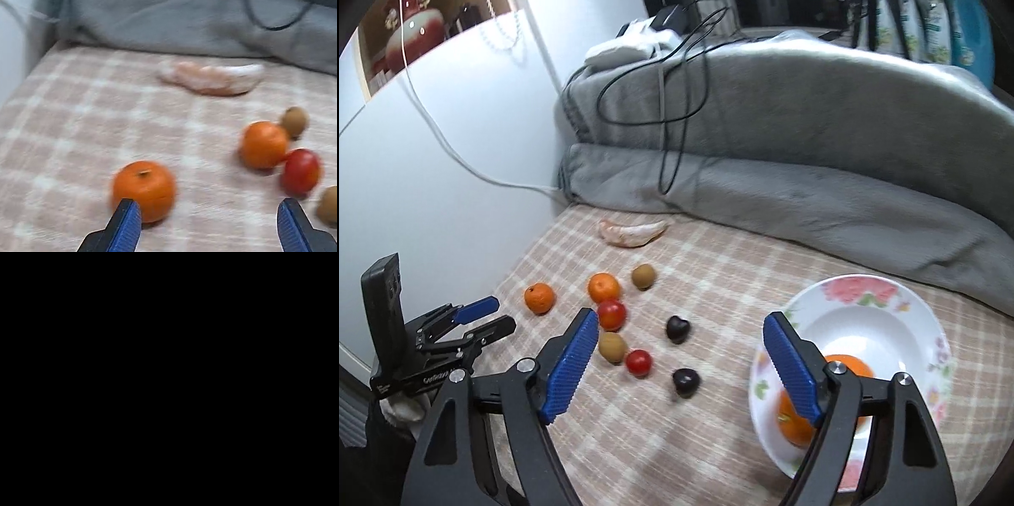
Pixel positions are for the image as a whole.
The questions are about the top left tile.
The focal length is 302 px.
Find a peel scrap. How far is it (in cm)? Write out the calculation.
Pixel: (210, 79)
Opposite edges: (157, 76), (261, 81)
Span in the image = sqrt((261 - 157)^2 + (81 - 76)^2) = 104 px
Real span: about 10.1 cm
Depth = focal length * real span / span in the image = 302 * 10.1 / 104 = 29.3 cm
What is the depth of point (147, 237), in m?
0.17
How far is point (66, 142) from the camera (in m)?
0.21
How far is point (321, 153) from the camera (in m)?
0.25
